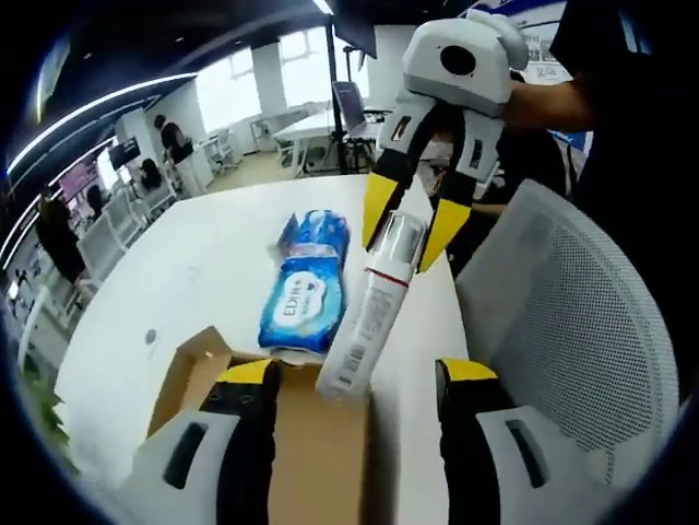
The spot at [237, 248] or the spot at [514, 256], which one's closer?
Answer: spot at [514, 256]
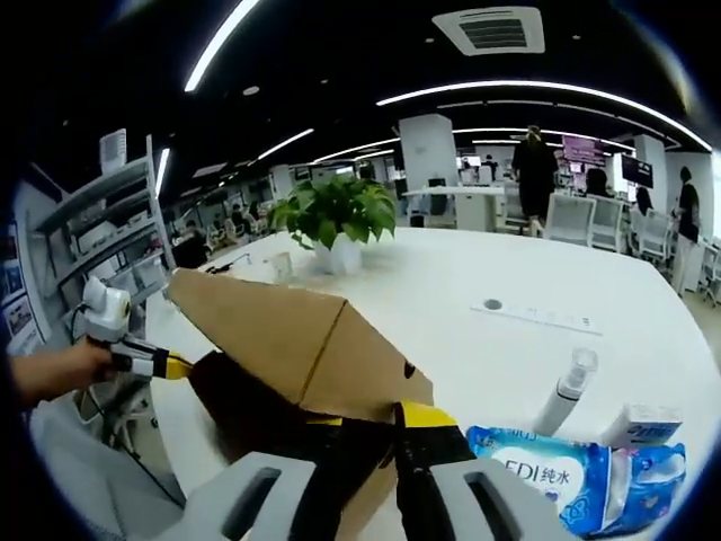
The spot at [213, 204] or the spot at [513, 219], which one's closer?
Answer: spot at [513, 219]
